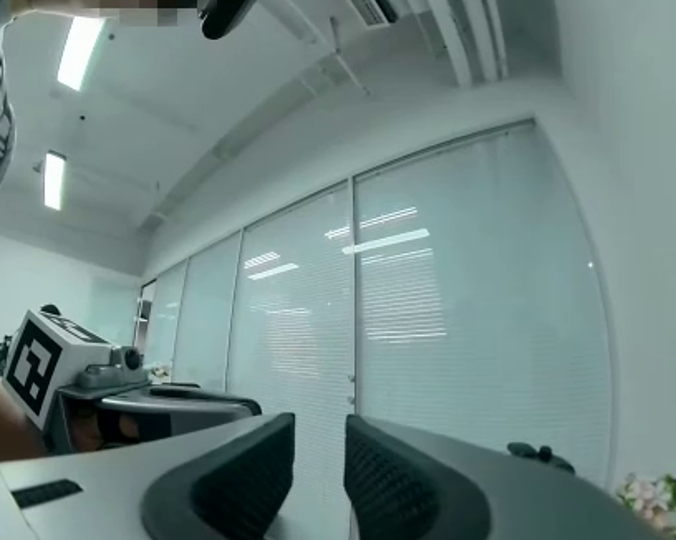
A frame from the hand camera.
Query: Find the depth of the point at (x=146, y=164). Answer in m. Return JSON.
Result: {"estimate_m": 2.52}
Query: Between the point at (x=262, y=115) and the point at (x=522, y=282), which is at greater depth? Return JSON.
Result: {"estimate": "point at (x=262, y=115)"}
Query: I'd like the distance from the camera to the point at (x=103, y=227). Answer in m. Return JSON.
Result: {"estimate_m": 3.25}
